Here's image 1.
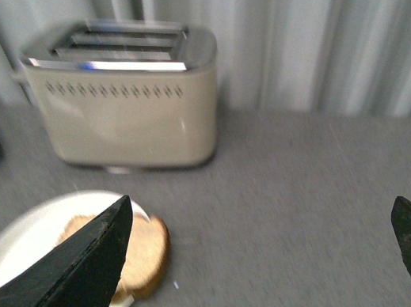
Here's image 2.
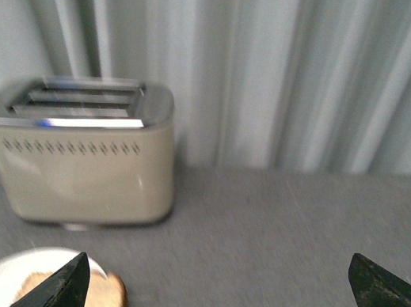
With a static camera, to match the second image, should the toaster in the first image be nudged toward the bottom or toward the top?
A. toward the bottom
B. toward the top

A.

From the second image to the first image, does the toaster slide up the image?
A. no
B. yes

B.

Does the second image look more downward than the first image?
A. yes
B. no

B.

